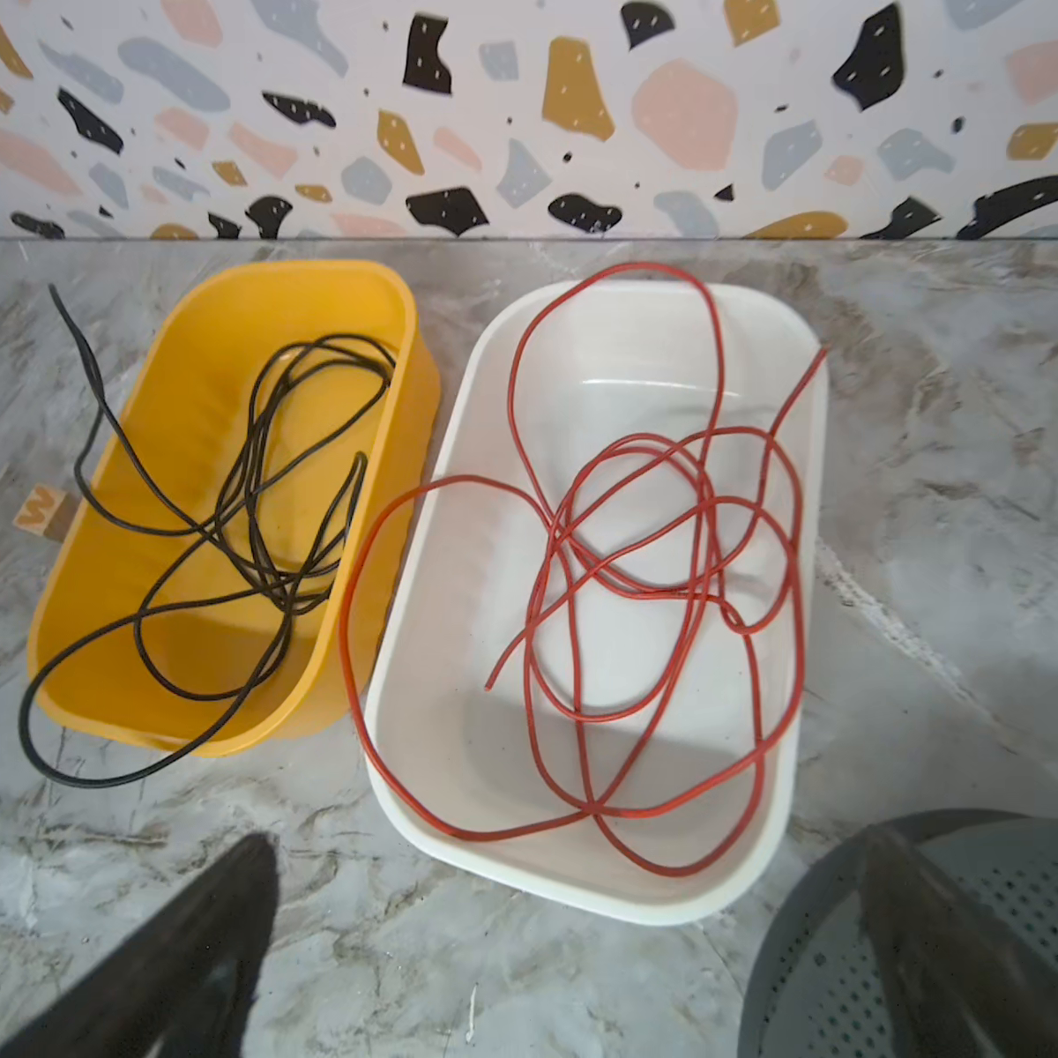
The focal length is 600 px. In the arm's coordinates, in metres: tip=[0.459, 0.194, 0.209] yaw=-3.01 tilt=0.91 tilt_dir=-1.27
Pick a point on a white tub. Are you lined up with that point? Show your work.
White tub: pixel (460, 642)
Spot straight below the gripper: (655, 830)
Gap right in the picture ≈ -0.088 m
Gap up in the picture ≈ 0.078 m
Picture right, in the arm's axes = (cos(yaw), sin(yaw)) = (cos(-3.01), sin(-3.01)) = (-0.991, -0.131)
Picture up, in the arm's axes = (-sin(yaw), cos(yaw)) = (0.131, -0.991)
Move = gap right · picture right + gap up · picture up = -0.088 · (-0.991, -0.131) + 0.078 · (0.131, -0.991) = (0.097, -0.066) m
Target = tip + move = (0.459, 0.194) + (0.097, -0.066) = (0.556, 0.128) m
Distance to move = √(0.097² + (-0.066)²) = 0.117 m
Lined up (within 0.02 m)? 0.117 ≥ 0.02, so no
